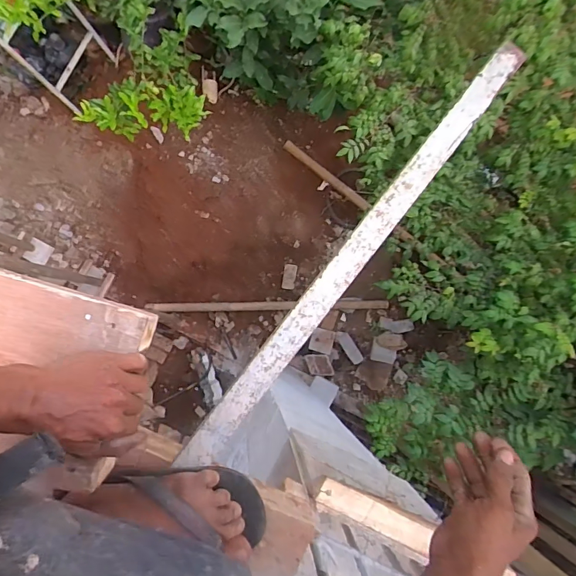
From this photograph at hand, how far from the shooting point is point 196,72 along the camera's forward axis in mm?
1955

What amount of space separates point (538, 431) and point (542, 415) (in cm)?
19.9

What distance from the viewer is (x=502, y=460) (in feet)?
1.248

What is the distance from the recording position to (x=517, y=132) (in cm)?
166.8

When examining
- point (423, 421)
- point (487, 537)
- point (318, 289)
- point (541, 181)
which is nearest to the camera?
point (487, 537)

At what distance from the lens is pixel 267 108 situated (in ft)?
7.862

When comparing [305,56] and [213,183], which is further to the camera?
[213,183]

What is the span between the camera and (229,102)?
2552 mm

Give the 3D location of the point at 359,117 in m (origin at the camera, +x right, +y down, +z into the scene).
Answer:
(0.266, -0.631, 1.573)

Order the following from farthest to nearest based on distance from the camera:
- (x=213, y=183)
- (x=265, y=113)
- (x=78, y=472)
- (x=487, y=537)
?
(x=213, y=183) > (x=265, y=113) > (x=78, y=472) > (x=487, y=537)

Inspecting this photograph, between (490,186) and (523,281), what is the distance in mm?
624

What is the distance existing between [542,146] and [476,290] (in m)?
0.604

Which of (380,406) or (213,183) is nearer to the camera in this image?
(380,406)

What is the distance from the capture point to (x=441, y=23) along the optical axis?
1.558m

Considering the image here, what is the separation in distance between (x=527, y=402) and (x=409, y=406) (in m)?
0.452

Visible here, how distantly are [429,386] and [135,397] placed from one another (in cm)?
166.2

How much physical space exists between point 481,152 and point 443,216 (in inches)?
12.32

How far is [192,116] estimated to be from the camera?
190.8 centimetres

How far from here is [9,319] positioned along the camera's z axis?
1.316ft

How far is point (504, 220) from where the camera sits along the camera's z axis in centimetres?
156.1

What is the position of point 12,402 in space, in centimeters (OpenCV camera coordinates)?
(-22.5, 9.3, 34.6)

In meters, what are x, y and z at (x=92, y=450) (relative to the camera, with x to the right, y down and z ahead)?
(-0.175, 0.146, 0.380)

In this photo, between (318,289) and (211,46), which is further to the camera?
(211,46)
